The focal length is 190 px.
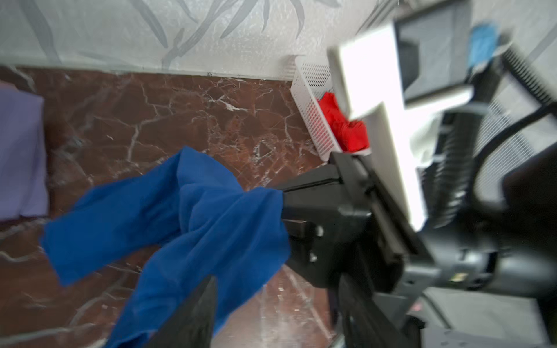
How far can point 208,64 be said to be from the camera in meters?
0.566

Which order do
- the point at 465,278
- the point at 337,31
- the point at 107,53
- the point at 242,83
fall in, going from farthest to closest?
the point at 337,31 > the point at 242,83 > the point at 107,53 > the point at 465,278

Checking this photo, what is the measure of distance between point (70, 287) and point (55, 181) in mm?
163

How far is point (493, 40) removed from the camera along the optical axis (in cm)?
7.2

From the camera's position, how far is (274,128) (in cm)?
60.7

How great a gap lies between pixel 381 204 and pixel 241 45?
59.6 cm

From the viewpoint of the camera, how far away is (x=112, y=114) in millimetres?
404

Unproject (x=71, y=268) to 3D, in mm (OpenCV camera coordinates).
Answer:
(-306, 133, 289)

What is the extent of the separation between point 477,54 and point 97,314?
47.6 centimetres

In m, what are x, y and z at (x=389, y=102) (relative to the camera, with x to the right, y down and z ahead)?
(0.045, -0.026, 0.078)

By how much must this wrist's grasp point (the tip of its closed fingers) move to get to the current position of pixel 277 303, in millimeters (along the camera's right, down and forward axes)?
(1, 211, 326)

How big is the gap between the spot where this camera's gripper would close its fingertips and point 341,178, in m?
0.070

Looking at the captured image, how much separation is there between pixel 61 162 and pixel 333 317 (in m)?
0.477

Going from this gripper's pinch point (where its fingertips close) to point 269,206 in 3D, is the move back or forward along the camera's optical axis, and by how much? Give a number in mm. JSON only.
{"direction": "forward", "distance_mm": 26}

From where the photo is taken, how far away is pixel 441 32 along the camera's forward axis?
67 mm

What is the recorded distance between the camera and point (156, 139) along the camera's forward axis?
1.403 ft

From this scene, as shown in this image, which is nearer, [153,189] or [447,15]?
[447,15]

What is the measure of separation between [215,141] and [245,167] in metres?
0.096

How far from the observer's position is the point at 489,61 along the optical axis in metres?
0.079

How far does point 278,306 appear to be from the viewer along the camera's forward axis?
0.418 meters

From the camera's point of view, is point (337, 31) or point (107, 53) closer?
point (107, 53)

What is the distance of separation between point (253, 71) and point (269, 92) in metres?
0.088

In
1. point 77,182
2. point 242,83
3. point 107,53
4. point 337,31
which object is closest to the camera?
point 77,182

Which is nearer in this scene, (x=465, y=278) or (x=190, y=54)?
(x=465, y=278)

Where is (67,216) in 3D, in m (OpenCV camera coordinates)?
(-0.319, 0.062, 0.295)

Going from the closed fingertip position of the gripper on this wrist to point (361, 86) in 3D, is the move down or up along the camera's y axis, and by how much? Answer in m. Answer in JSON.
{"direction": "up", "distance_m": 0.083}

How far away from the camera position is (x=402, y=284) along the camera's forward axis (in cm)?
8.5
